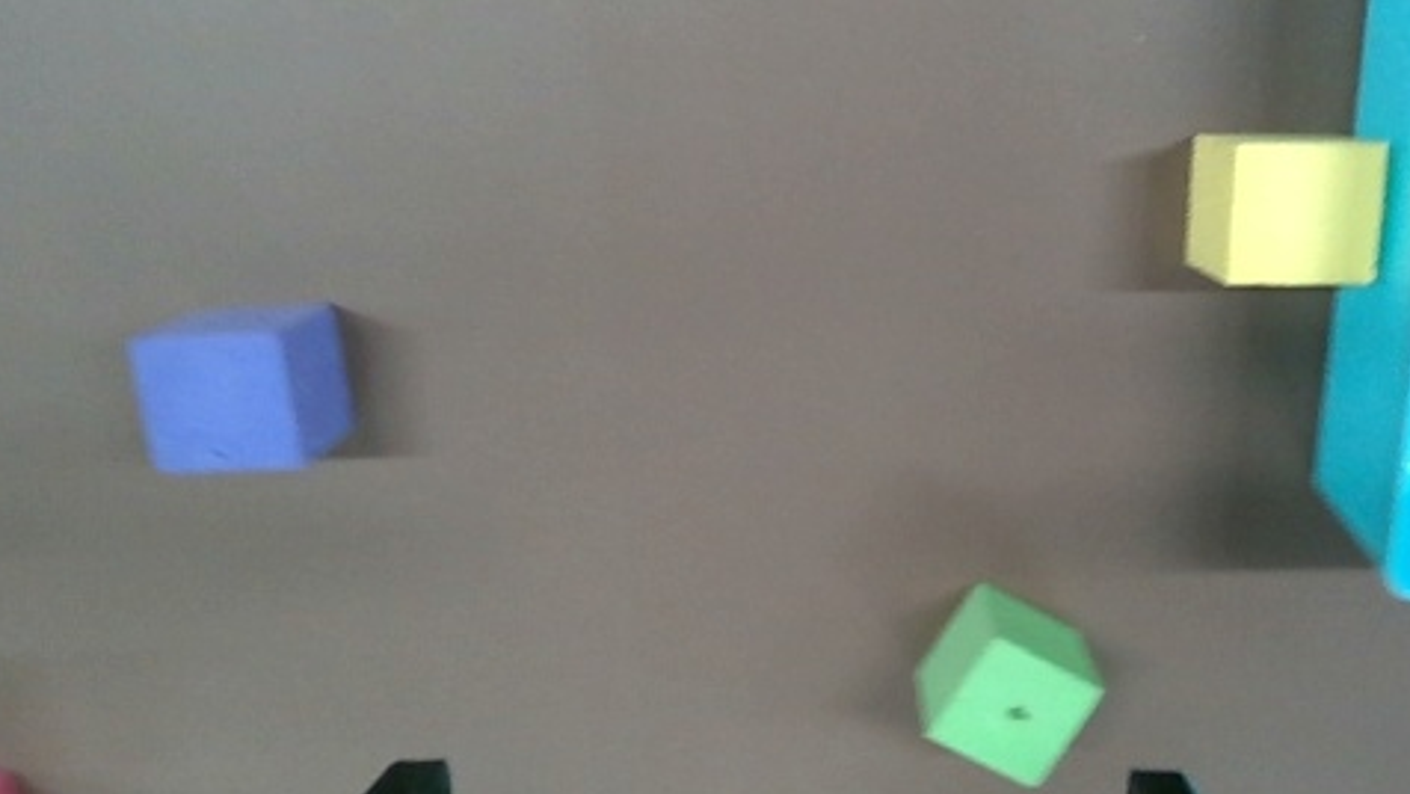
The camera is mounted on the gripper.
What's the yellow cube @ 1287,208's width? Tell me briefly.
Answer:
About 8.0 cm.
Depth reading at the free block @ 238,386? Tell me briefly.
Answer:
Close to 48.1 cm.
